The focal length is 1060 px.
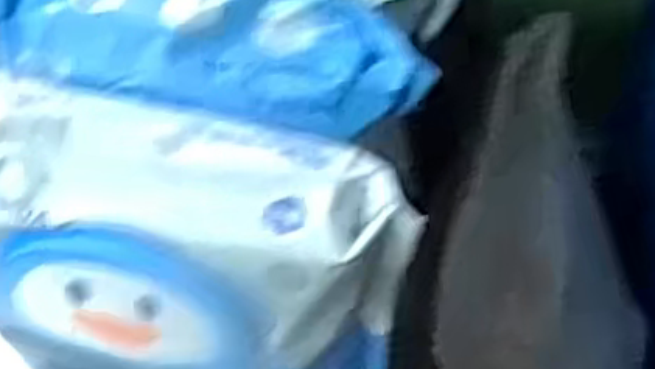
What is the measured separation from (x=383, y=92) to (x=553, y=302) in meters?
0.469

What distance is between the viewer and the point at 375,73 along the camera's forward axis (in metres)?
0.447

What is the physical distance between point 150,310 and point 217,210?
0.048 metres

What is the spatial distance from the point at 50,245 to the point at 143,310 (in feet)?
0.149

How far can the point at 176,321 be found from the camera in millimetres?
421

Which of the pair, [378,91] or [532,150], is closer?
[378,91]

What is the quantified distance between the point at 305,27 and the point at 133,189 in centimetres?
10.8

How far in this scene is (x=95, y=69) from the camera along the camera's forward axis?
0.449 metres

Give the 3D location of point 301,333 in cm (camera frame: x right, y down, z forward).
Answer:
(-1.1, 5.8, 41.9)

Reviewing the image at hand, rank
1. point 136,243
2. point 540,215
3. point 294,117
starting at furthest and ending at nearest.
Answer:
point 540,215 → point 294,117 → point 136,243

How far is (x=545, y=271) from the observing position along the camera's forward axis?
87.2cm

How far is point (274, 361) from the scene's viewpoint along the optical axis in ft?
1.422

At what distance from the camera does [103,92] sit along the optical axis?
0.439m

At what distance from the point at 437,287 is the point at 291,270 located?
41.0cm

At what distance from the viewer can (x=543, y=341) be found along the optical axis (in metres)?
0.855

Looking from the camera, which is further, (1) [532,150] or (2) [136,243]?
(1) [532,150]

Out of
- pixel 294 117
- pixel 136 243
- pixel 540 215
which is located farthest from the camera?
pixel 540 215

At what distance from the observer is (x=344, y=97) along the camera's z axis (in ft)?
1.456

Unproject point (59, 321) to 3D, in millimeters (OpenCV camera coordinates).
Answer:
(-111, 57, 433)

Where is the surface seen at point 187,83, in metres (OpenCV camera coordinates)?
(-0.058, -0.042, 0.437)

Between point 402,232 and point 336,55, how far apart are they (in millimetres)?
88

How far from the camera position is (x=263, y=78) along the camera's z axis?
1.449 ft

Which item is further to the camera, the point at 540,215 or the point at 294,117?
the point at 540,215
